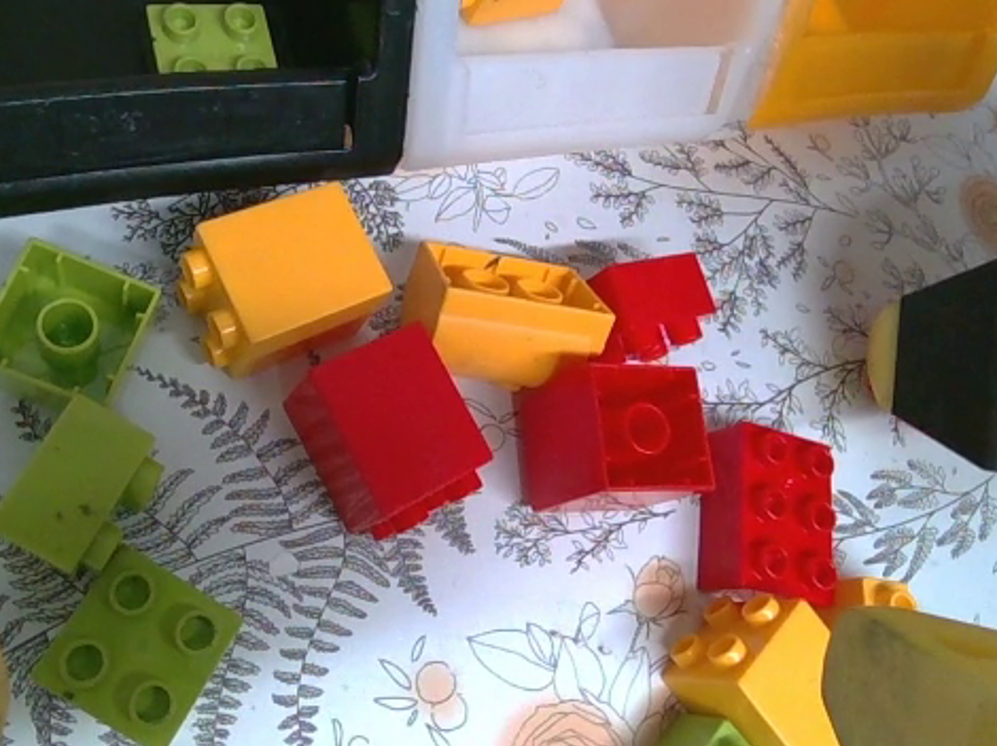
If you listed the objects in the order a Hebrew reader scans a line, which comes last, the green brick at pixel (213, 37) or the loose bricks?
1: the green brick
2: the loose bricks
1
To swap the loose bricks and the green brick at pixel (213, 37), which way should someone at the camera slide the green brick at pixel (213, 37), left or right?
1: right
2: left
1
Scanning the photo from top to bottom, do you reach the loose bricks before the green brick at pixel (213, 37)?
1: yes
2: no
2
